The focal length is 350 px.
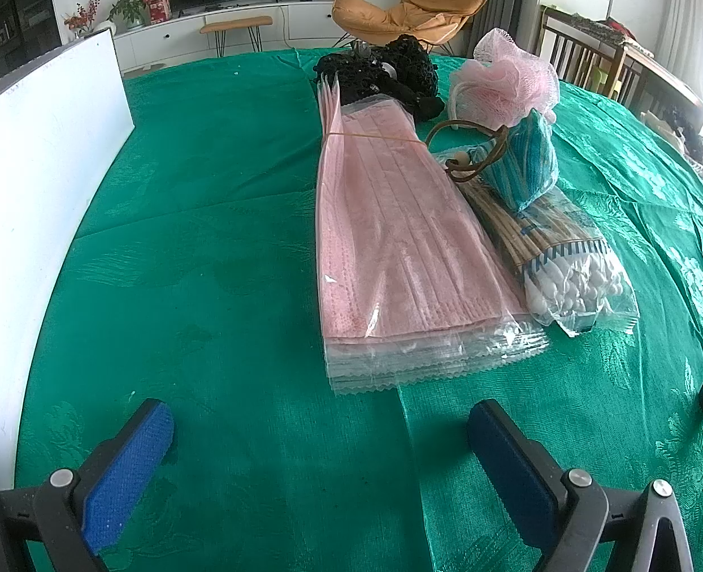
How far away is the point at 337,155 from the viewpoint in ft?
0.570

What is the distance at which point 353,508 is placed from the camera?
0.092 metres

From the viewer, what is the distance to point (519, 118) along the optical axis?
0.223m

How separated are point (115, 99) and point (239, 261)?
0.199 meters

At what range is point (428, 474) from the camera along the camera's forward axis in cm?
10.0

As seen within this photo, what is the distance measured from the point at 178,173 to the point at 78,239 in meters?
0.076

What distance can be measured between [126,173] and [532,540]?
28.1cm

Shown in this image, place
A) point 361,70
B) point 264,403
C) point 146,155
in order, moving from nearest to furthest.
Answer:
1. point 264,403
2. point 146,155
3. point 361,70

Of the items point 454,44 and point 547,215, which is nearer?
point 547,215

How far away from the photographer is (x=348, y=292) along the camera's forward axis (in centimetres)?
13.0

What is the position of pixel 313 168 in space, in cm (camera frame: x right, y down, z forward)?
(-2.2, -7.1, 20.1)

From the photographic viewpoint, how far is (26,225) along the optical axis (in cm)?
11.1

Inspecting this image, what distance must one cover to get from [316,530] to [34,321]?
154 millimetres

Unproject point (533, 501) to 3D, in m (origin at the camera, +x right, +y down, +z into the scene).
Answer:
(0.046, 0.051, 0.064)

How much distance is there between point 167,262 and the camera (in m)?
0.148

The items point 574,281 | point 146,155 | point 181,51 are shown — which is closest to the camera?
point 574,281

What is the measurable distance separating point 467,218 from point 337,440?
11.1 centimetres

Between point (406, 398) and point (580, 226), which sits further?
point (580, 226)

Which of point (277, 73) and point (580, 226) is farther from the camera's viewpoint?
point (277, 73)

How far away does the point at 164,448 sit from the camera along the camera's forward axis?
92 millimetres

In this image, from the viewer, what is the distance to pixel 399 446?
0.348 ft

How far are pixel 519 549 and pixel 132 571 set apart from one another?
12.9 cm

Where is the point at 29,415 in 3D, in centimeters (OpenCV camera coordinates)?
(-13.5, 5.4, 9.2)
